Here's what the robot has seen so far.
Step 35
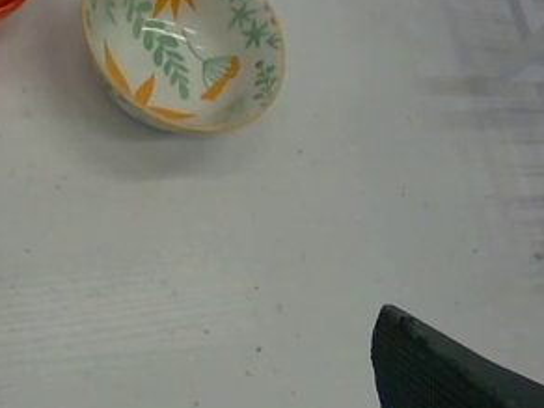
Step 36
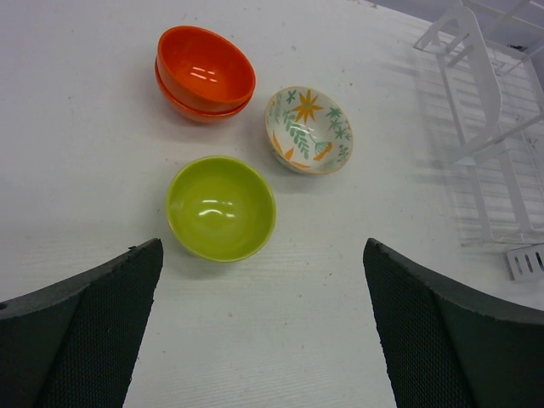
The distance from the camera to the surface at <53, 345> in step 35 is 14.0 inches.
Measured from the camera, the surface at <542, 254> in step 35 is 21.8 inches away.
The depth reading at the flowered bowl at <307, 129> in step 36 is 18.0 inches.
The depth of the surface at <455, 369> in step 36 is 3.0 inches.
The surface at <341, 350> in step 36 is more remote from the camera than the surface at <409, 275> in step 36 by 11.3 inches.
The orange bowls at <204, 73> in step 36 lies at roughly 15.9 inches from the camera.
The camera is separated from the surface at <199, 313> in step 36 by 13.5 inches.
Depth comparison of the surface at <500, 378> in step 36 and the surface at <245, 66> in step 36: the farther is the surface at <245, 66> in step 36.
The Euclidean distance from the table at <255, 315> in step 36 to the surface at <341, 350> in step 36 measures 4.5 inches.
